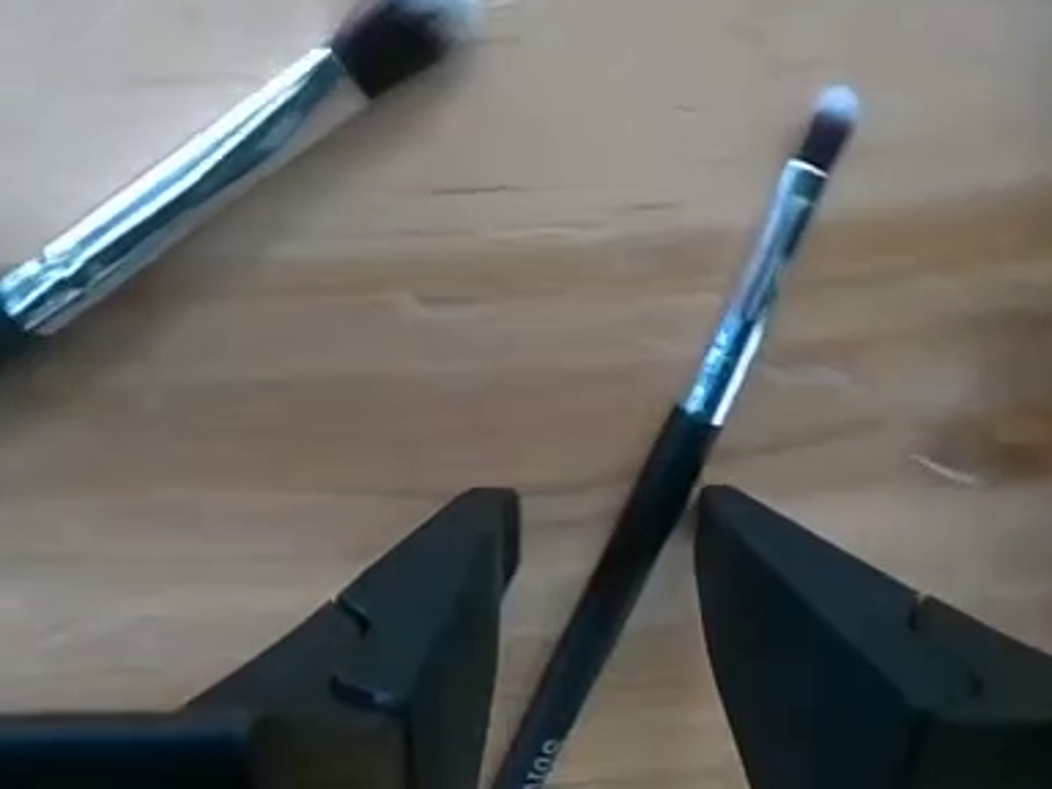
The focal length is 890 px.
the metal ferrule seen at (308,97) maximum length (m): 0.039
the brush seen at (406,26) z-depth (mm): 83
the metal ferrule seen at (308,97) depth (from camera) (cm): 8.3
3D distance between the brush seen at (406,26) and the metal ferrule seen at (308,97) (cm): 1.1
